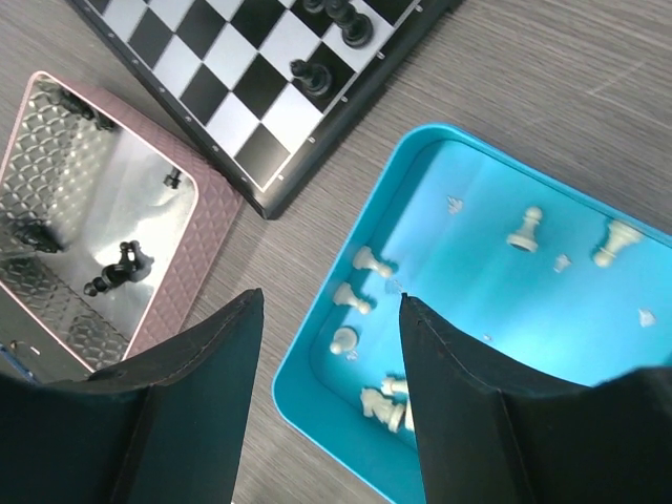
Question: To be centred horizontally in the shot, must the board at x=211, y=58 move to the right or to the left?
Answer: Right

Question: Locate the board at x=211, y=58 first; is the blue tray at x=570, y=322 on its left or right side in the image?
Answer: Right

Question: If a person nudged the off-white pawn at x=624, y=235 into line with the gripper, toward which side of the image would they nudge it?
Answer: Left

Question: In the image, does the board at x=211, y=58 appear up or down from the blue tray at x=570, y=322?
Answer: Up

Question: quick one: in the image, would the off-white pawn at x=624, y=235 go down or up to get to the blue tray at x=570, y=322?
Answer: Down

